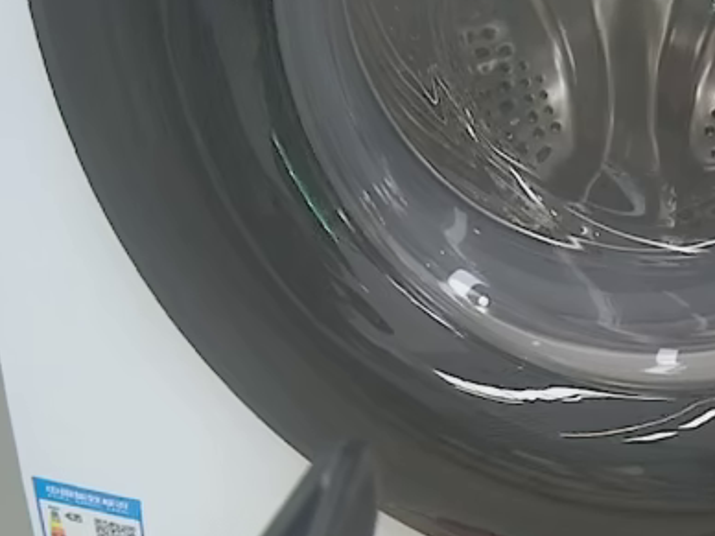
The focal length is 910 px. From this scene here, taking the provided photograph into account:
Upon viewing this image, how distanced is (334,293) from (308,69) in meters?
0.11

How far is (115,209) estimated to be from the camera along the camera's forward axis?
1.484ft

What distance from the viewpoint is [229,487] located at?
22.33 inches

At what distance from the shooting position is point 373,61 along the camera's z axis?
45.4cm

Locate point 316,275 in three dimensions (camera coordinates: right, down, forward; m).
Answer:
(-0.019, 0.005, 0.445)

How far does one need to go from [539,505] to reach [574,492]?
0.02 meters

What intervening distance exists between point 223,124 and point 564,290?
187 millimetres

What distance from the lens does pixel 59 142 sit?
48.1 cm

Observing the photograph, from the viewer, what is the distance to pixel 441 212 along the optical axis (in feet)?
1.54

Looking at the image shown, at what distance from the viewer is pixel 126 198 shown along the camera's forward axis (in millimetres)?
447

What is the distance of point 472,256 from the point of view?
1.537 ft

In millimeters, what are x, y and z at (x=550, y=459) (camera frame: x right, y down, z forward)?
(97, 99, 447)

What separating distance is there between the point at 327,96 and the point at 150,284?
0.13 meters

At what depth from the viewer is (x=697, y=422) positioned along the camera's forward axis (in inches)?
16.33

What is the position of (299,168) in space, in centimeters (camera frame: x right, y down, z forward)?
(-2.6, -4.6, 44.1)

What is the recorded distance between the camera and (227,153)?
433mm
